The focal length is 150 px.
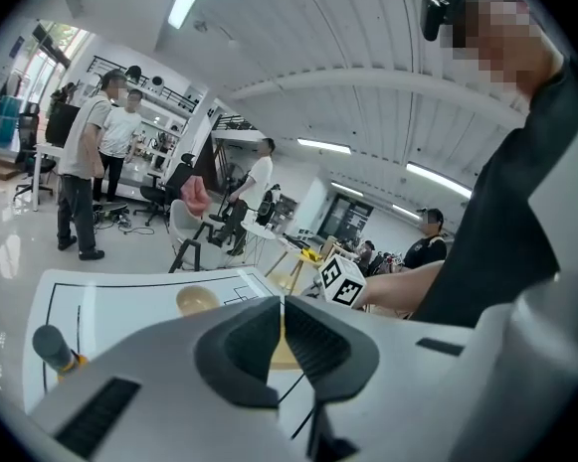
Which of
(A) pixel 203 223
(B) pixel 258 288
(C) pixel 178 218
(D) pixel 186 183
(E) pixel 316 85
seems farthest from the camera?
(D) pixel 186 183

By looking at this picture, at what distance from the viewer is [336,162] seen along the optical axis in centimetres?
398.9

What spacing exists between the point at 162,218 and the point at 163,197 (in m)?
0.52

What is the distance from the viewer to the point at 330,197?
4.90m

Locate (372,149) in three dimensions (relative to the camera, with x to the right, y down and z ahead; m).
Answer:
(1.698, -1.619, 2.588)

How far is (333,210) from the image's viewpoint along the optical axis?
190.88 inches

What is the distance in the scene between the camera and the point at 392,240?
423.0cm

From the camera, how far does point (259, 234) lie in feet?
5.38

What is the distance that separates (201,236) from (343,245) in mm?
3097

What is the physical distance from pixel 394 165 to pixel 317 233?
3083 mm

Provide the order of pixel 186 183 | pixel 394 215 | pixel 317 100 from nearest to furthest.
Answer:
pixel 317 100 < pixel 186 183 < pixel 394 215

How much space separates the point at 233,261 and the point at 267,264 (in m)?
0.63

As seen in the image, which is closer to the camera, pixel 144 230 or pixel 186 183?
pixel 144 230

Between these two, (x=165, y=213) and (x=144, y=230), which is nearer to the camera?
(x=144, y=230)

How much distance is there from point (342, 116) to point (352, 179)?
108.74 inches

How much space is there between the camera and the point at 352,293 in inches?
10.83

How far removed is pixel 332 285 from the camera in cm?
27.8

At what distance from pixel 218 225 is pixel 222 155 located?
379.5 cm

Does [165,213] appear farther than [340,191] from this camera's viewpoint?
No

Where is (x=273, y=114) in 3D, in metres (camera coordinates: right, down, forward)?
(-0.338, -2.663, 2.883)

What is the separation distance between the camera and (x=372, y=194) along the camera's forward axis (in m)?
4.30

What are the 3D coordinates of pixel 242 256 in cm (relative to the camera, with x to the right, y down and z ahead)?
(-77.8, 43.8, 242.9)

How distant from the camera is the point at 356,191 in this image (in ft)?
14.70
